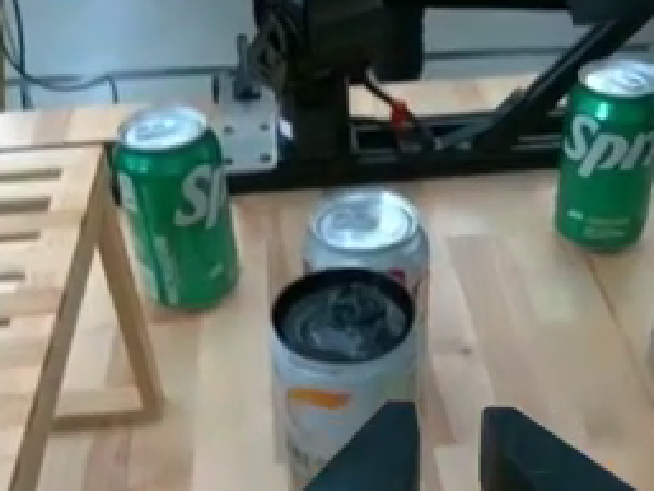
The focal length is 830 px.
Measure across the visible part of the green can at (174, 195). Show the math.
Physical size ≈ 12.9 cm
Edges: (156, 107), (198, 306)
Size in pixels = √((198 − 156)² + (306 − 107)²) = 203 px
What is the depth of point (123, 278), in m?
0.422
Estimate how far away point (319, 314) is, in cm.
31.0
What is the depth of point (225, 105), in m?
0.740
